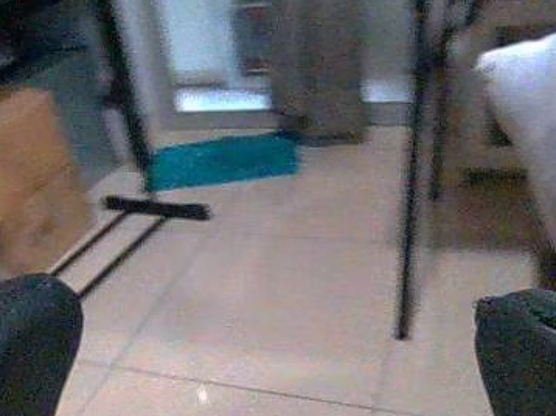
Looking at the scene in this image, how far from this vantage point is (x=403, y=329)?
4.076 feet

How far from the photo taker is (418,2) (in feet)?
3.13

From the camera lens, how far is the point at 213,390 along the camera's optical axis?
1.18 metres

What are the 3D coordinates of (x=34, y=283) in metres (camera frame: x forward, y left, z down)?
(0.094, 0.037, 0.011)

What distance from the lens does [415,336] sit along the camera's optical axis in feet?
4.12

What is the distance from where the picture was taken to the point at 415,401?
1.11 meters

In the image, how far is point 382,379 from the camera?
116.5 cm

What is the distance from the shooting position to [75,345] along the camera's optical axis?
10.0cm

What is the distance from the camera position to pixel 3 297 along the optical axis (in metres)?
0.08

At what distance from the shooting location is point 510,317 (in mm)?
91
